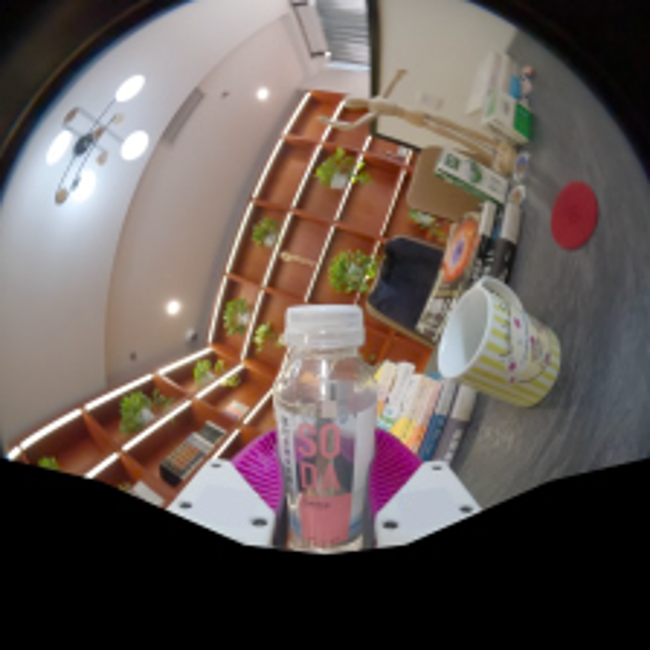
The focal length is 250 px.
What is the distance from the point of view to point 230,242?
8.056 ft

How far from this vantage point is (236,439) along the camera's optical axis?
1.694 m

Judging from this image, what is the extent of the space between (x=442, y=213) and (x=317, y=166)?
74.34 inches

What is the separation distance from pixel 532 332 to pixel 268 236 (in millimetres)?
2423

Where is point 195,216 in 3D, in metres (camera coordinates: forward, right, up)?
(1.848, -1.137, 0.934)

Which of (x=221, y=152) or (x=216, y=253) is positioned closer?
(x=221, y=152)

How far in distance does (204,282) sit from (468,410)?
261.5 cm

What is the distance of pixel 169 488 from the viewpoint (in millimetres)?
889

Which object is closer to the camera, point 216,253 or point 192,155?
point 192,155

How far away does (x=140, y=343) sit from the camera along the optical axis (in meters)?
1.794

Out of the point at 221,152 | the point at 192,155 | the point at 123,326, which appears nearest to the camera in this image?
the point at 192,155

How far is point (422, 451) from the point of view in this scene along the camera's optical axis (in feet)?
0.877

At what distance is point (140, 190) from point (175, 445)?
184.4 cm

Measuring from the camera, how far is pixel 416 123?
12.66 inches

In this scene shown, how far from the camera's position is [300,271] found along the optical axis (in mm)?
2482

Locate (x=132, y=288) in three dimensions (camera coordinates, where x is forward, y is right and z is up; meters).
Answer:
(1.503, -1.498, 0.268)

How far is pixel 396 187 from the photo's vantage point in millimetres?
2156

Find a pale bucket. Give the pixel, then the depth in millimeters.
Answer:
(506, 343), 140 millimeters
